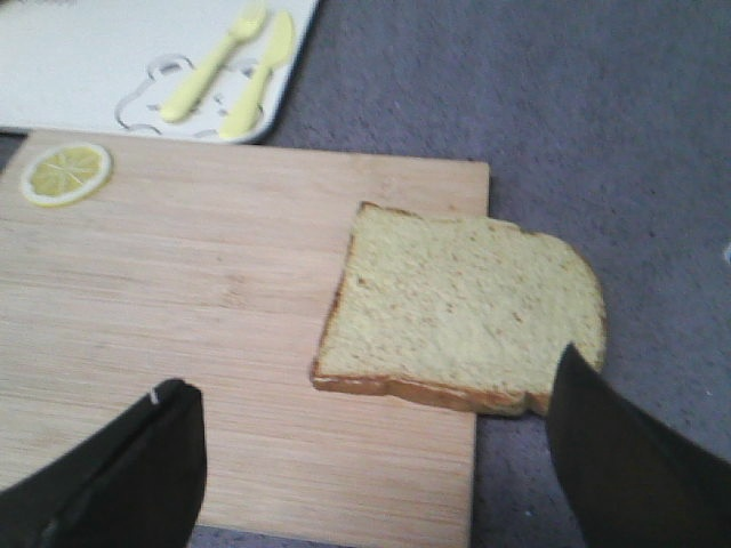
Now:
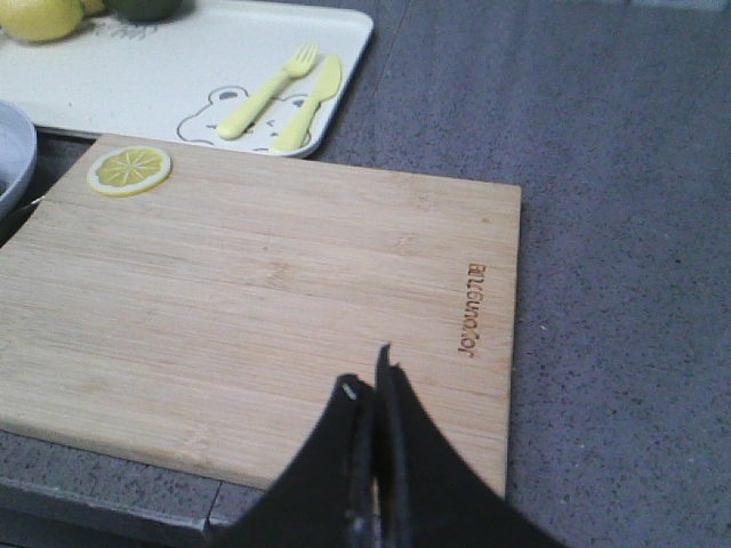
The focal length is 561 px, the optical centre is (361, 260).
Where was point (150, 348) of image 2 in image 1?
[104, 387]
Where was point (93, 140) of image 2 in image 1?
[23, 136]
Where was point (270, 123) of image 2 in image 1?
[217, 99]
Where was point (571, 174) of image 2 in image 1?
[543, 139]
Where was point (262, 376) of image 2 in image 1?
[223, 410]
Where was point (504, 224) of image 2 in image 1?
[470, 211]
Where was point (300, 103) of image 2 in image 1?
[250, 72]
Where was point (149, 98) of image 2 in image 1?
[82, 77]
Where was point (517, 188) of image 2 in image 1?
[485, 165]
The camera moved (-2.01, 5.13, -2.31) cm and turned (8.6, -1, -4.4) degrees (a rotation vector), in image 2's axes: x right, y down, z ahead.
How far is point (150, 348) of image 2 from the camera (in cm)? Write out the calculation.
Match in image 1: (104, 387)
Lens distortion: small
Corrected for the turn = (104, 387) rotated by (-8.6, 1, 4.4) degrees = (92, 457)
Parallax in y = 457 − 348 = 109 px
Pixels from centre = 457 − 260 = 197 px
Depth = (focal length × move down − pixels from centre × move ahead) / parallax = (561 × 5.13 − 197 × (-2.31)) / 109 = (2877.93 − (-455.07)) / 109 = 3333 / 109 = 30.6 cm
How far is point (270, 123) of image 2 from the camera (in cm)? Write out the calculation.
Match in image 1: (217, 99)
Lens distortion: small
Corrected for the turn = (217, 99) rotated by (-8.6, 1, 4.4) degrees = (241, 178)
Parallax in y = 178 − 123 = 55 px
Pixels from centre = 178 − 260 = -82 px
Depth = (focal length × move down − pixels from centre × move ahead) / parallax = (561 × 5.13 − (-82) × (-2.31)) / 55 = (2877.93 − 189.42) / 55 = 2688.51 / 55 = 48.9 cm
